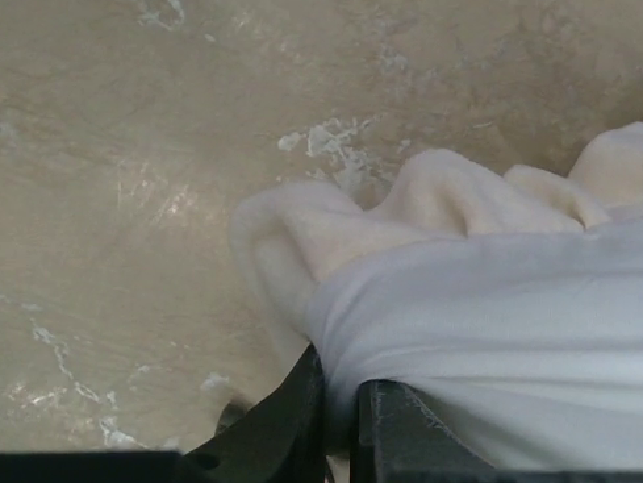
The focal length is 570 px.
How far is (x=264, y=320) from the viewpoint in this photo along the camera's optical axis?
0.874 feet

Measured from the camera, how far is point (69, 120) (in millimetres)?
259

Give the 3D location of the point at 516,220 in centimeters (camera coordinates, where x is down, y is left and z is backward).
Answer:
(-0.8, -7.3, -20.5)

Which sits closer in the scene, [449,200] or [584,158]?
[449,200]

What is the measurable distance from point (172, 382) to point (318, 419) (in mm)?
186

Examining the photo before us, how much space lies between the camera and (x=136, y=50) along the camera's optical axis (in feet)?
0.855

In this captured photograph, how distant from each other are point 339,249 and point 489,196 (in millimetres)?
62

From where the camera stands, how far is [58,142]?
25.9 centimetres

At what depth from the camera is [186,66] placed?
10.35 inches

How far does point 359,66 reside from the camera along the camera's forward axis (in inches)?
10.65

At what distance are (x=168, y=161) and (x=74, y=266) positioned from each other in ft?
0.203

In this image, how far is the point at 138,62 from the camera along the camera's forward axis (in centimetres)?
26.1

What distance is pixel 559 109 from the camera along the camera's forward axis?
282 mm

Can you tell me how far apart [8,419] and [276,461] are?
229mm

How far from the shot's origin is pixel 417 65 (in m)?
0.273

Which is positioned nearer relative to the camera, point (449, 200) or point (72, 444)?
point (449, 200)

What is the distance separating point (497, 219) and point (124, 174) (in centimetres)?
16.4

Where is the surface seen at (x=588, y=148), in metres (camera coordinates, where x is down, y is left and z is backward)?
(-0.046, -0.131, -0.265)

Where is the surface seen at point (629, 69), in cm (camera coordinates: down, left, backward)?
(-9.2, -16.4, -28.5)

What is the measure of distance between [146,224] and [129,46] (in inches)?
3.09
